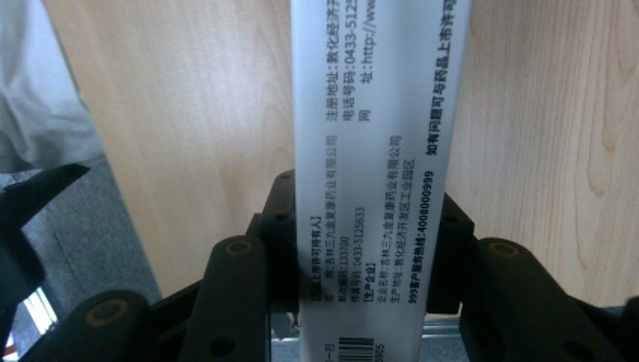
The distance from the camera to the white carton at (373, 174) is 6.7 cm.
A straight line from the white carton at (373, 174) to point (513, 61) would be 18.8 cm long.
As far as I can tell, point (303, 139) is 6.5 cm from the camera.
From point (514, 70) to point (136, 249) it is 110.8 cm.
When point (314, 242) and point (211, 184) are compared by camera distance, the farther is point (211, 184).
